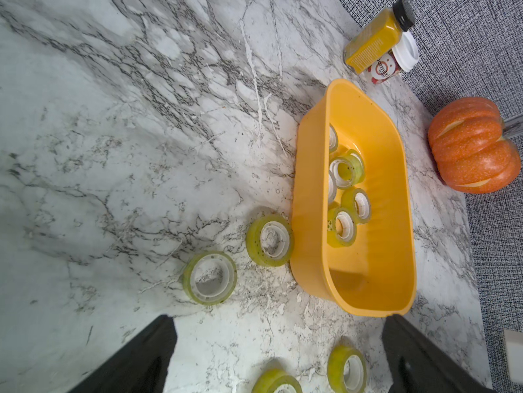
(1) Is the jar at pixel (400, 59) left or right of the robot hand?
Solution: right
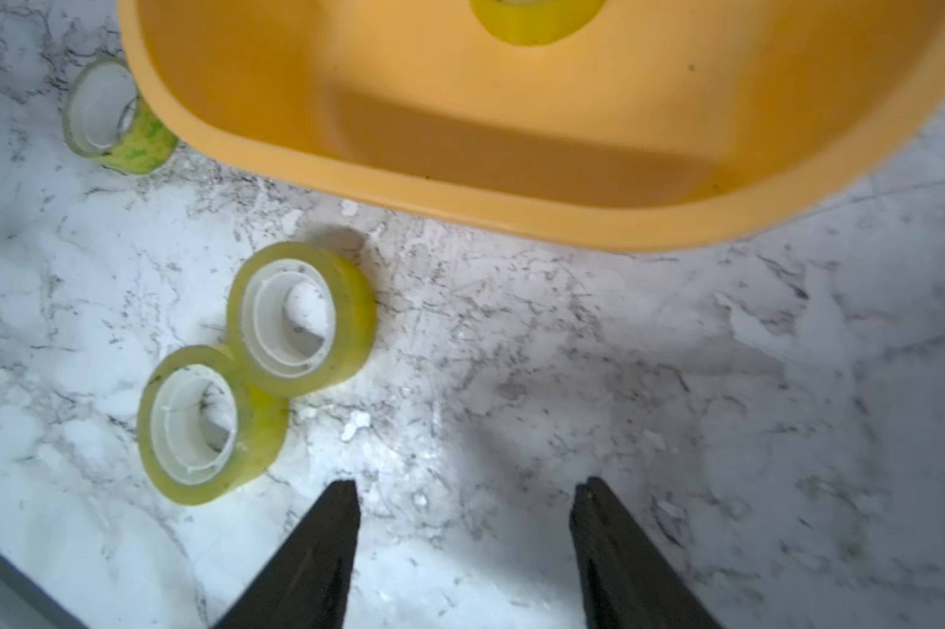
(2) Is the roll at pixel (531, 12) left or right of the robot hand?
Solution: right
